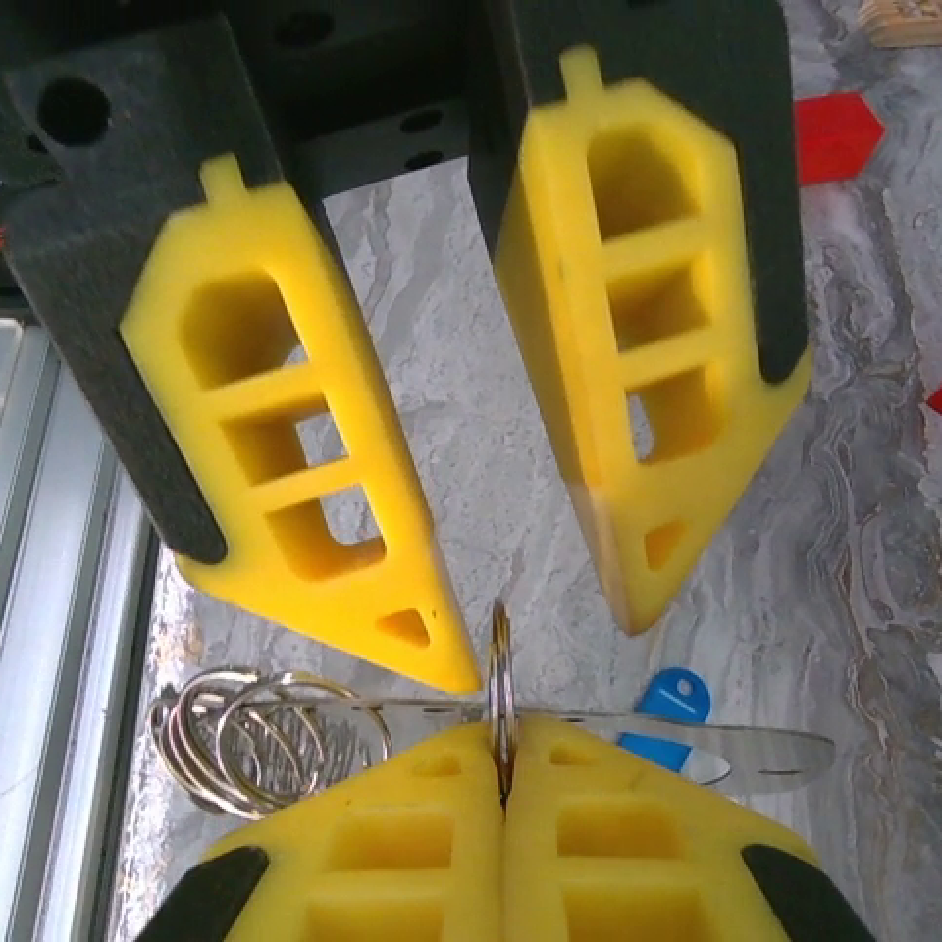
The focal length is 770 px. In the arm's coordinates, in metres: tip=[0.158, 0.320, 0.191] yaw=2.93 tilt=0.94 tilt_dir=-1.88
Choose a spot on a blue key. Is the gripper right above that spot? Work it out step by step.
Blue key: pixel (678, 695)
Going straight down, the gripper lands at: (440, 835)
Gap right in the picture: about 0.080 m
Gap up in the picture: about 0.043 m
Picture right, in the arm's axes = (cos(yaw), sin(yaw)) = (cos(2.93), sin(2.93)) = (-0.978, 0.210)
Picture up, in the arm's axes = (-sin(yaw), cos(yaw)) = (-0.210, -0.978)
Move = gap right * picture right + gap up * picture up = 0.080 * (-0.978, 0.210) + 0.043 * (-0.210, -0.978) = (-0.087, -0.025) m
Target = tip + move = (0.158, 0.320) + (-0.087, -0.025) = (0.071, 0.295) m
Distance to move = sqrt((-0.087)^2 + (-0.025)^2) = 0.091 m
Lined up (within 0.02 m)? 0.091 >= 0.02, so no
